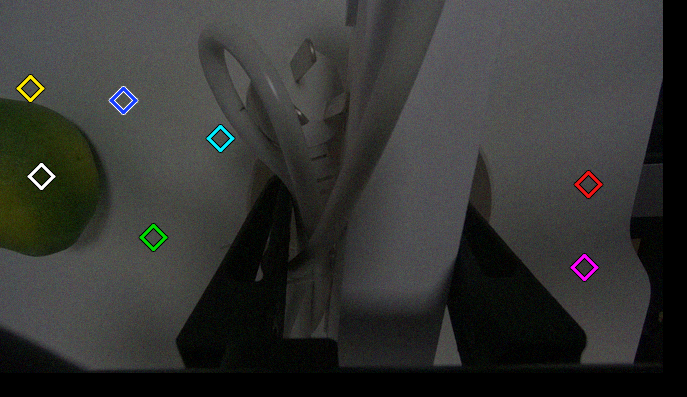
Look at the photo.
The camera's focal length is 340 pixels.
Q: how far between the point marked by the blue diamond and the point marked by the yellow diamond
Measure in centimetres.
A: 5.9
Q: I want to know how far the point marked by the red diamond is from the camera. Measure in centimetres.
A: 21.1
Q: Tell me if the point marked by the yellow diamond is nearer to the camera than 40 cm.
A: yes
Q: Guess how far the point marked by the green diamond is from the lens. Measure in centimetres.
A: 23.7
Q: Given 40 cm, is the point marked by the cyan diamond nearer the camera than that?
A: yes
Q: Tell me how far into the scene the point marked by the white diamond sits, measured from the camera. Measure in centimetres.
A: 17.1
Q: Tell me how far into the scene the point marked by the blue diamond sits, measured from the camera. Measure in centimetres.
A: 20.9
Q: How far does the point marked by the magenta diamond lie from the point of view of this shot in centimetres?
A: 22.8
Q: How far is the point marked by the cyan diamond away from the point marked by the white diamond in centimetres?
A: 9.4
